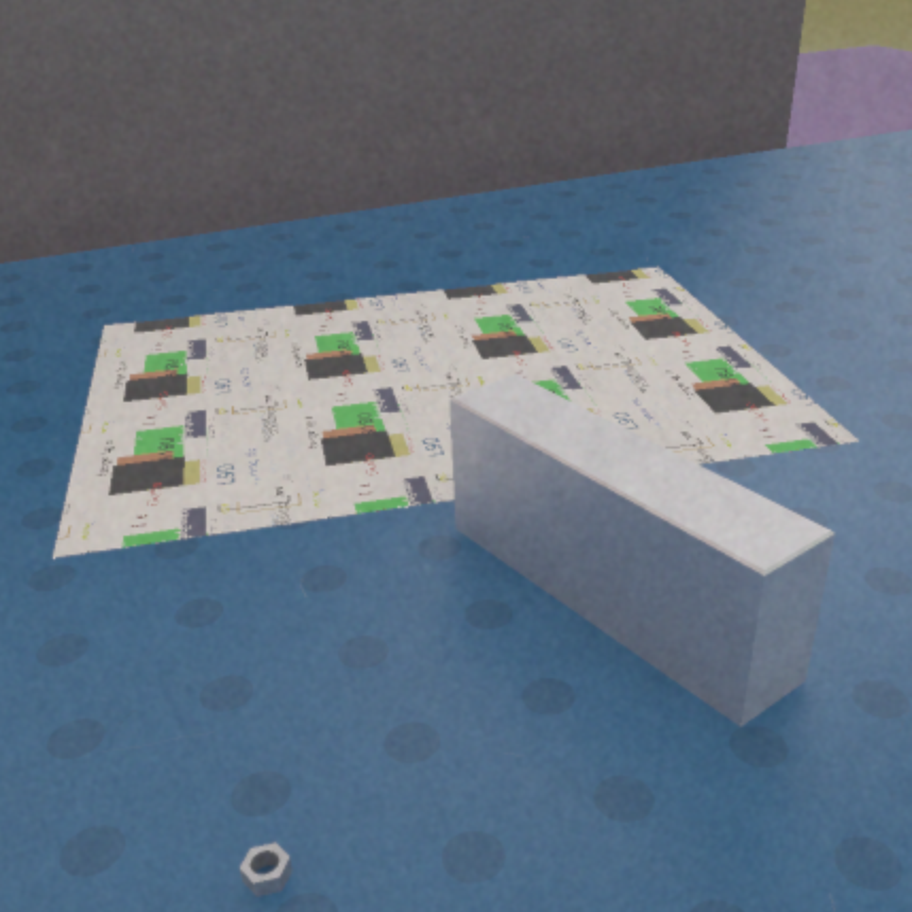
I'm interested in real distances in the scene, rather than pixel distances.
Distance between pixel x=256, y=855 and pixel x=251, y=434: 215 millimeters
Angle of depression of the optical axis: 29°
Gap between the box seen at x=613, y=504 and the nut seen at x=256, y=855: 112 millimeters
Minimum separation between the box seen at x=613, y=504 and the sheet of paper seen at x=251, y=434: 8 millimeters
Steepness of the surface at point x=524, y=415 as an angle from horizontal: 0°
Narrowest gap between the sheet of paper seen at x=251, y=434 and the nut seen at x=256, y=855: 142 millimeters
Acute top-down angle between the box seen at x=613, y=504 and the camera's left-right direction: 53°
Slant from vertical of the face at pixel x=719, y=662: 0°
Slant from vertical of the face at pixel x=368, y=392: 90°
